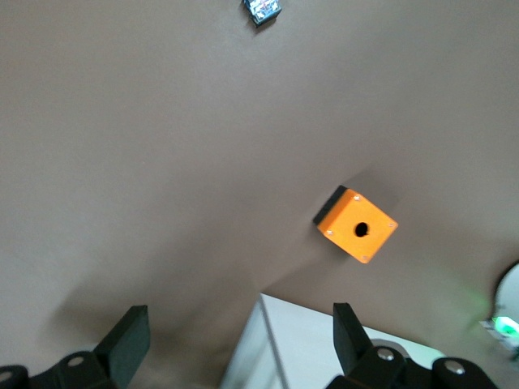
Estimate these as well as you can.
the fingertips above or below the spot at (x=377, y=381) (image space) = above
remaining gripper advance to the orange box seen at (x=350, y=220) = 25.8cm
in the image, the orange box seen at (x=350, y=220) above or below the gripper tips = above
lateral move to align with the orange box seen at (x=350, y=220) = right 13.3cm
